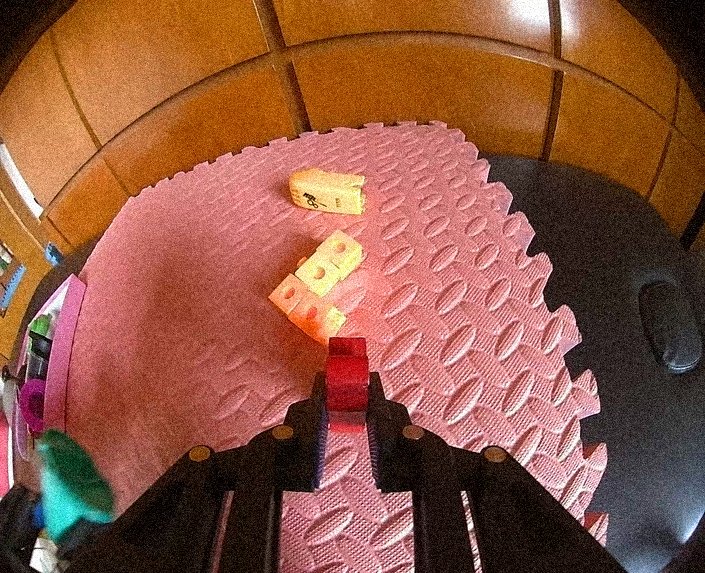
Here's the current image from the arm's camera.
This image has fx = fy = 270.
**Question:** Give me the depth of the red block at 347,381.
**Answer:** Looks like 0.098 metres.

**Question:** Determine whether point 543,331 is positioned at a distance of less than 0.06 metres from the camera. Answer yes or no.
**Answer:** No.

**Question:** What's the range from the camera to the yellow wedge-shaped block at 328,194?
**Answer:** Maybe 0.192 metres.

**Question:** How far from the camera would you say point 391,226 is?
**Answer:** Around 0.193 metres.

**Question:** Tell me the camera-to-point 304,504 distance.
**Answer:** Looks like 0.105 metres.

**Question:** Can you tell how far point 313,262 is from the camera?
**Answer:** It's about 0.153 metres away.

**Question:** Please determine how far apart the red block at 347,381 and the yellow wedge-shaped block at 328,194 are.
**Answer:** I get 0.148 metres.

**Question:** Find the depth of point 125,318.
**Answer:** About 0.194 metres from the camera.

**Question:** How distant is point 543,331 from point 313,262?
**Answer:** roughly 0.144 metres

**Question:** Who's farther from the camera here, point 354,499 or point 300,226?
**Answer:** Point 300,226.

